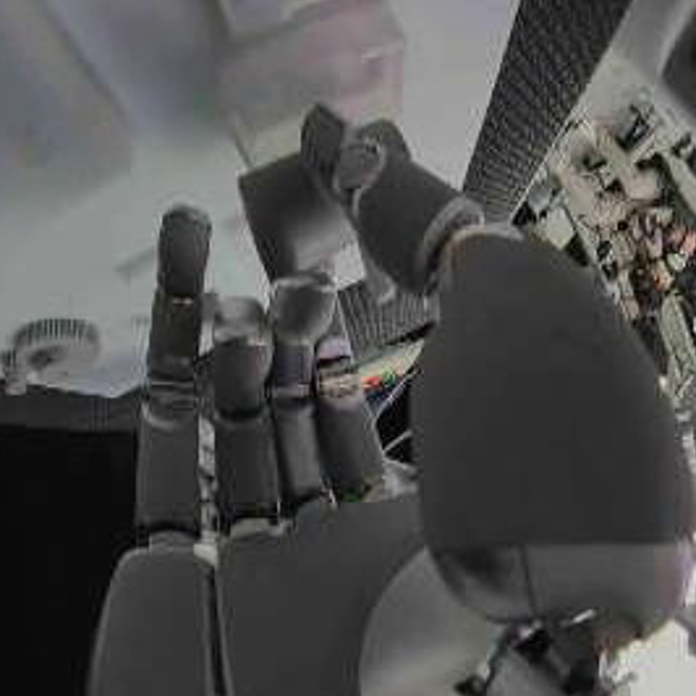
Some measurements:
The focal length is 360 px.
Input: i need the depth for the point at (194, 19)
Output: Approximately 0.083 m.
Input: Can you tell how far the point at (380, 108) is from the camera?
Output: The camera is 0.144 m from the point at (380, 108).
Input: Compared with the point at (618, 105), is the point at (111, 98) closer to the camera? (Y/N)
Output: Y
